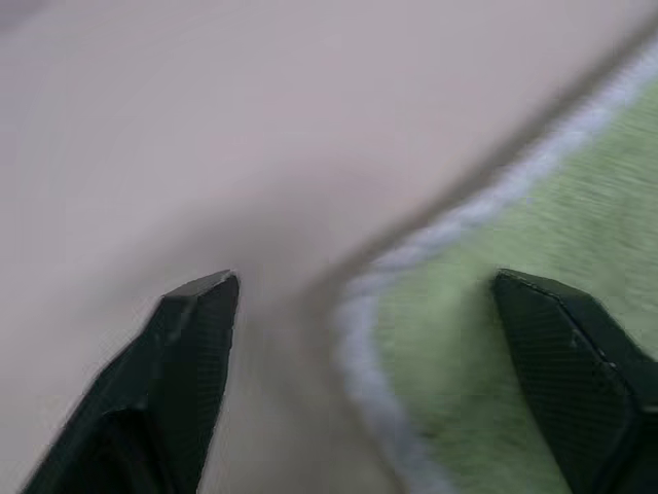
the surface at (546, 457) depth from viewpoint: 8.6 centimeters
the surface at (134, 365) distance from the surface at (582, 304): 7.7 centimeters
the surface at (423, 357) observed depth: 10.0 centimeters
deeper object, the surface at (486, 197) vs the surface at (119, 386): the surface at (486, 197)
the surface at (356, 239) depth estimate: 11.8 centimeters
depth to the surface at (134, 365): 6.2 centimeters
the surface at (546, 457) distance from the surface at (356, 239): 6.9 centimeters
